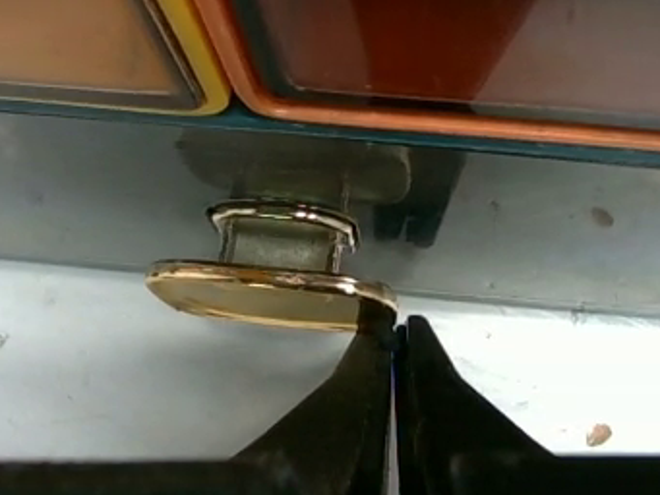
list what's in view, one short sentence A gold knob-like piece, black gripper fingers, a grey surface, and parts of a yellow-edged and an orange-edged item.
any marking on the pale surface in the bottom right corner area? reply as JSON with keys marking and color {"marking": "small spot", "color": "brown"}
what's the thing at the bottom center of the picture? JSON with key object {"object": "black gripper fingers"}
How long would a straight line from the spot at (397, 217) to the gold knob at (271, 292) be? 2.4 centimeters.
